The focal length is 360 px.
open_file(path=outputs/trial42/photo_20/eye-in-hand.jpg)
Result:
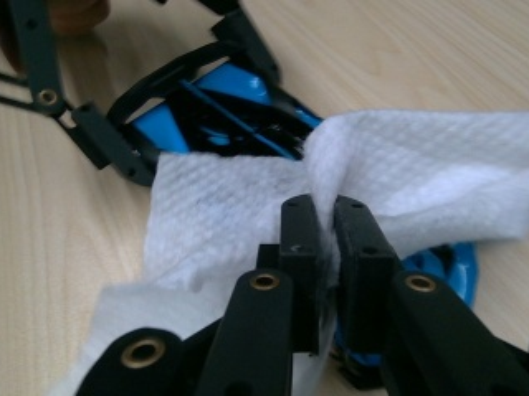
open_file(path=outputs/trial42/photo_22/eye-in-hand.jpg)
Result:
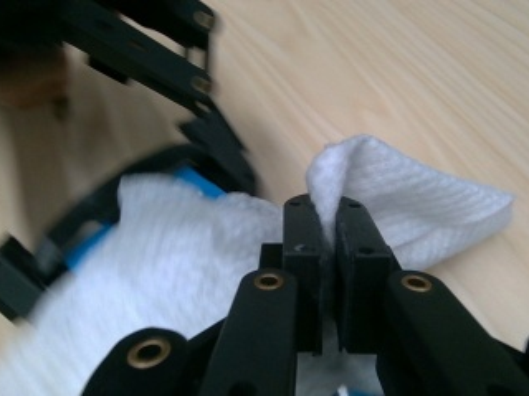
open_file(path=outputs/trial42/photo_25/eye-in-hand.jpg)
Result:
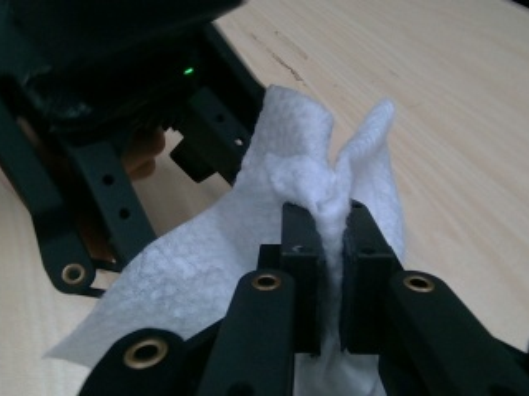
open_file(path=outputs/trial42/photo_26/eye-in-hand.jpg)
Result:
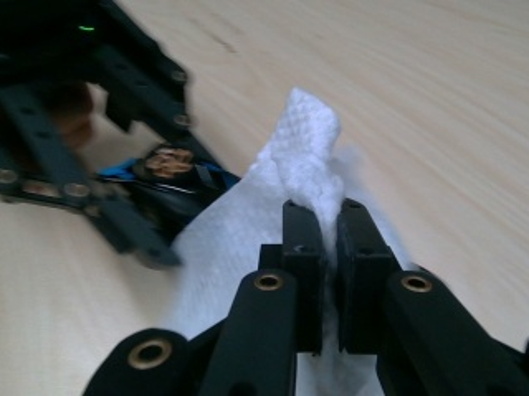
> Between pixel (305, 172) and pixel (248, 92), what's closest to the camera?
Pixel (305, 172)
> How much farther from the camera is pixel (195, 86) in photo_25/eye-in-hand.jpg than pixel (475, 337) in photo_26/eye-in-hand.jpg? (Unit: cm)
6.8 cm
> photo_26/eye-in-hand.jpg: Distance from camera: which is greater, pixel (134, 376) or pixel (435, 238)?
Pixel (435, 238)
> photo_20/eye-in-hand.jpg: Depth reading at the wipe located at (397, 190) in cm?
11.5 cm
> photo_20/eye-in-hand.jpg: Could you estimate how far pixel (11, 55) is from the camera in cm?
13.2 cm
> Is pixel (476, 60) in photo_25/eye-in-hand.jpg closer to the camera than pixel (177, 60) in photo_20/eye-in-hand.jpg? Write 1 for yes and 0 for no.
0
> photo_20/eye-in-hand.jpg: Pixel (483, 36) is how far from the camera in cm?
20.2 cm
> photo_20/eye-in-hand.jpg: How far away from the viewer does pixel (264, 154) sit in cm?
14.3 cm
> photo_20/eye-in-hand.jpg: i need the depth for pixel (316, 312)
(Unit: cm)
7.3 cm
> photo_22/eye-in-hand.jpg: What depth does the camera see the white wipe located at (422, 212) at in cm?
11.3 cm
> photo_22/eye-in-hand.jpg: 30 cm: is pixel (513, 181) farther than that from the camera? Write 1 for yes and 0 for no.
0
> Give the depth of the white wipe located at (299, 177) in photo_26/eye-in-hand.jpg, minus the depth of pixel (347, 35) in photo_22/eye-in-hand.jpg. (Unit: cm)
-11.1 cm
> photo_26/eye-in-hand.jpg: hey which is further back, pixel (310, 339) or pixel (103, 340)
Pixel (103, 340)
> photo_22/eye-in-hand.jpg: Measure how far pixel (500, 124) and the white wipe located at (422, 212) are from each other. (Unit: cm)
9.5 cm
